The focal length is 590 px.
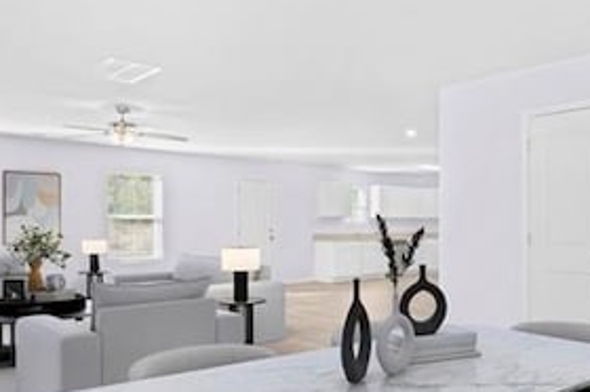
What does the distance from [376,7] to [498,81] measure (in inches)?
76.1

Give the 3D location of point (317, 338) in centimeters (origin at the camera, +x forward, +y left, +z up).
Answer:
(600, -26, -148)

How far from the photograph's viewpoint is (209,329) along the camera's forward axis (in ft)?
13.5

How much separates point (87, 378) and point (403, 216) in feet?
34.6

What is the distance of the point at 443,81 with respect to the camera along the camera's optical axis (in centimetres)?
504

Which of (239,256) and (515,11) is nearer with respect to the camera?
(515,11)

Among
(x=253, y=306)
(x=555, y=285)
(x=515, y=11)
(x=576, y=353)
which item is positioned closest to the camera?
(x=576, y=353)

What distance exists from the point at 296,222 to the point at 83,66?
23.0 ft

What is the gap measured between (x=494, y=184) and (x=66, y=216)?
6.41 metres

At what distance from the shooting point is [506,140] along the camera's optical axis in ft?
15.5

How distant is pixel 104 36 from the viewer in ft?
13.2

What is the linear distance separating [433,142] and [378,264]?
4.16 meters

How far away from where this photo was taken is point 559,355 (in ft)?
6.83

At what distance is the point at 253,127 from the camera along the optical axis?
24.4 ft

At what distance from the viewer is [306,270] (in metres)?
11.5

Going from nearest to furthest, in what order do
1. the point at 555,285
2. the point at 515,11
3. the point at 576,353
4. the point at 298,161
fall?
the point at 576,353 → the point at 515,11 → the point at 555,285 → the point at 298,161

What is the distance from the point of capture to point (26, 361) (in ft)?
13.1

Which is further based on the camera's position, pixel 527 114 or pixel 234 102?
pixel 234 102

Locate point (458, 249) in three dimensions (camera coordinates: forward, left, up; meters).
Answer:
(5.06, -1.47, -0.48)

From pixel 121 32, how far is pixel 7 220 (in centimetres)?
536

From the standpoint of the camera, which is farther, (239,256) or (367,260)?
(367,260)

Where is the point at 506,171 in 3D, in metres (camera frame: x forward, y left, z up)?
(4.71, -1.77, 0.19)

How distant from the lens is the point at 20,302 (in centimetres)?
490
